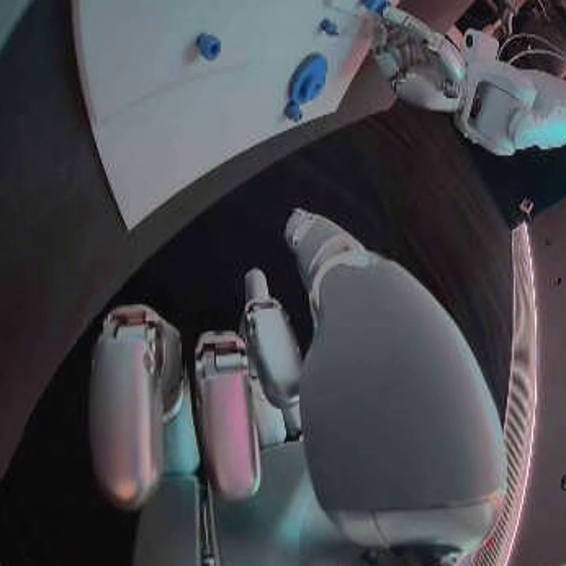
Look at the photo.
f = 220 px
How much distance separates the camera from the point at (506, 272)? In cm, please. 124.9 cm
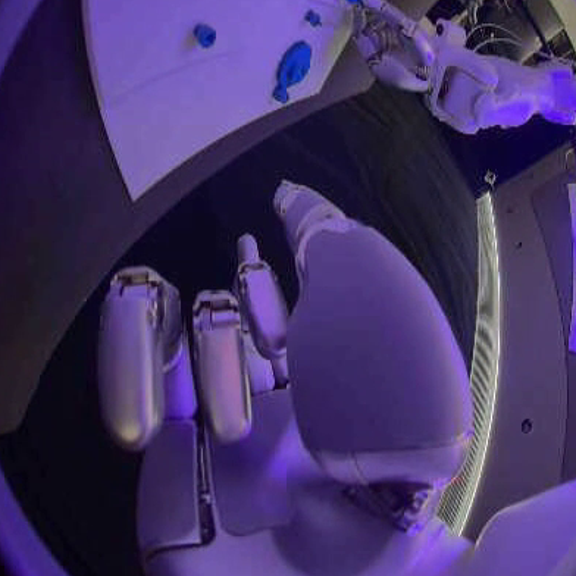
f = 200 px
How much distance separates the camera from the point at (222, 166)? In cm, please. 31.6 cm
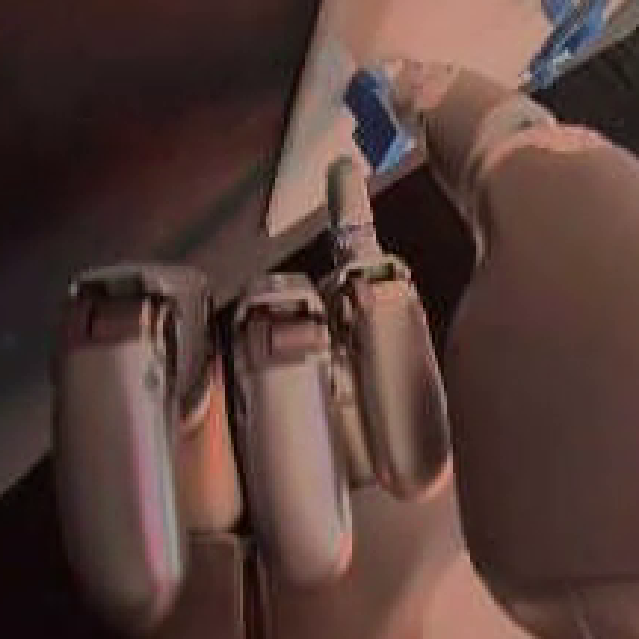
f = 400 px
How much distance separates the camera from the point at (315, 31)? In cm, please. 10.1 cm
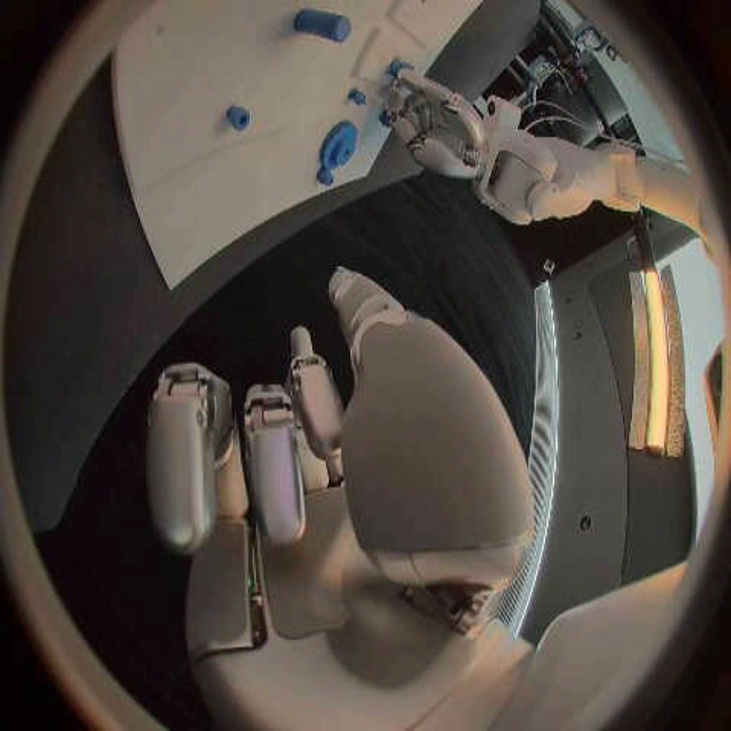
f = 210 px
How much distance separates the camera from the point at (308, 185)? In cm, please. 24.7 cm
